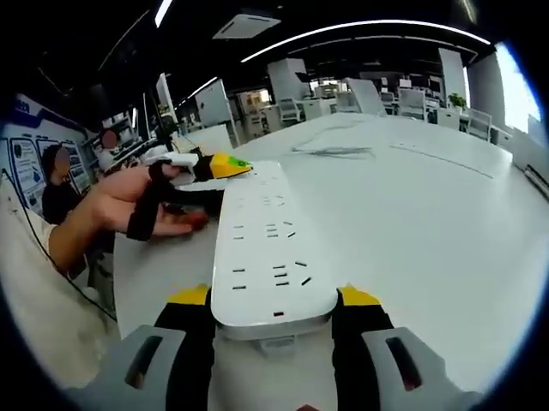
(1) How far away from the viewer does the spot at (300, 162) sit?
Solution: ~348 mm
(2) What's the z-distance of the white table at (429, 214) from the camera?
Solution: ~154 mm
(3) Depth order question: does the white power strip at (270, 231) come after the spot at (264, 312) going away from the camera?
Solution: yep
(4) the depth at the spot at (427, 213)?
Solution: ~155 mm
(5) Can you see whether the spot at (249, 130) or the spot at (205, 309) is farther from the camera?
Solution: the spot at (249, 130)
